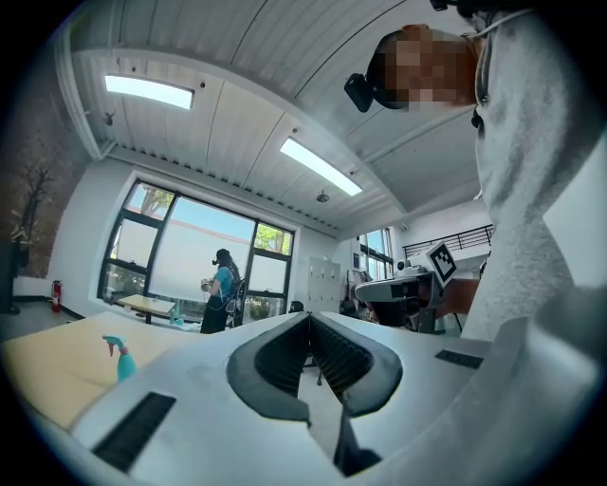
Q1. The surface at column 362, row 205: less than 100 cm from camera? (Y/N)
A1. N

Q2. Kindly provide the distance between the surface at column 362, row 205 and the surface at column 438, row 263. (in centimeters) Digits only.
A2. 287.0

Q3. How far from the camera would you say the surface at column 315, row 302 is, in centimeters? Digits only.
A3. 260.1

